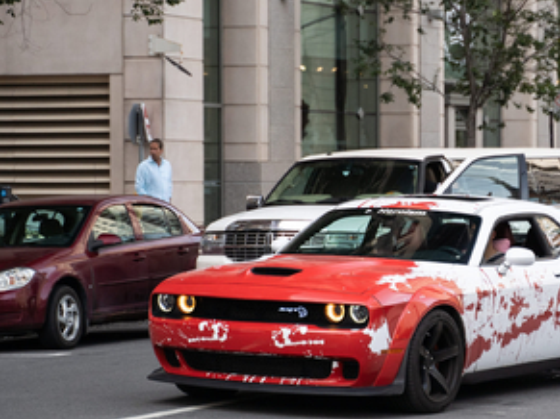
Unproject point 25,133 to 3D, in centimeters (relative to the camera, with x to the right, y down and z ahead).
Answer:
(-456, -136, 2885)

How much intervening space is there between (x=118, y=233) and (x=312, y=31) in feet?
56.6

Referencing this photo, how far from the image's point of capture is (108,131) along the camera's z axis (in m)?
28.3

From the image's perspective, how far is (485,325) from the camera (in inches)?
404

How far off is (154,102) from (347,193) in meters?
10.6

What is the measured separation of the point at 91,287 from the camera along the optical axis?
15.2 m

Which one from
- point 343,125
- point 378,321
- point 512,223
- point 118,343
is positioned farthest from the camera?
point 343,125

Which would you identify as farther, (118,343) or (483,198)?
(118,343)

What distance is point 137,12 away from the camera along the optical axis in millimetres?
27238

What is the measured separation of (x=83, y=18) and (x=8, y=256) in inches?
546

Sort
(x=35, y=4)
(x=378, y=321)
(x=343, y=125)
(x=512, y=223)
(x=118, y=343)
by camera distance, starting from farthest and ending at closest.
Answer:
(x=343, y=125), (x=35, y=4), (x=118, y=343), (x=512, y=223), (x=378, y=321)

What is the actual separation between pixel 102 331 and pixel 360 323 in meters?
8.05

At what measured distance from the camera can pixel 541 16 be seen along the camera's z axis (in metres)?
29.6

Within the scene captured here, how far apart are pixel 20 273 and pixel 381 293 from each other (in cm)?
568

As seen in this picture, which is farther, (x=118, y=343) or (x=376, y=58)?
(x=376, y=58)

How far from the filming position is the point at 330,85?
1316 inches

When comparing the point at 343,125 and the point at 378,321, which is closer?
the point at 378,321

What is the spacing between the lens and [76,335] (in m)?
14.9

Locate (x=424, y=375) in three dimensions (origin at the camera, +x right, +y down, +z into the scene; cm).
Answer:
(90, 104, 977)

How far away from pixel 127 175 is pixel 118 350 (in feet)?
44.2

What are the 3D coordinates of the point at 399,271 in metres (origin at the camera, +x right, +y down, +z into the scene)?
(0.75, 0.39, 9.91)

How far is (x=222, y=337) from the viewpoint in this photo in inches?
385

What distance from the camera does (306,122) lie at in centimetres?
3276
